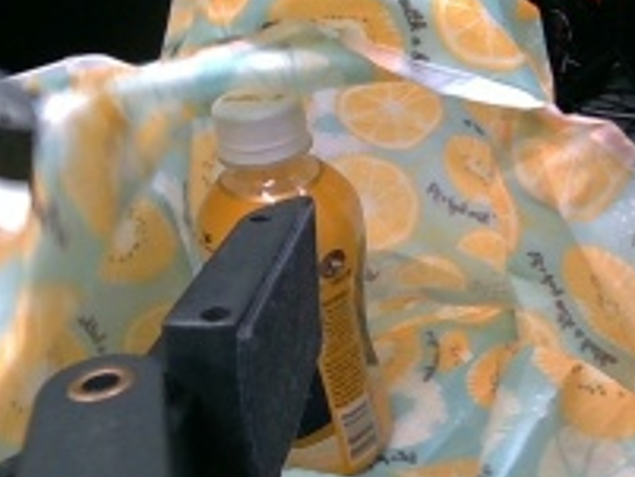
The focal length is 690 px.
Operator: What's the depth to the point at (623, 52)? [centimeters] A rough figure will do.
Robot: ~202 cm
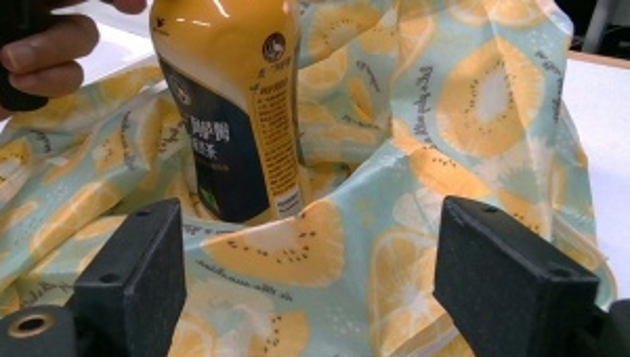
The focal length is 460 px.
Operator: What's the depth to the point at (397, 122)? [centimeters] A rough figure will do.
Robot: ~22 cm
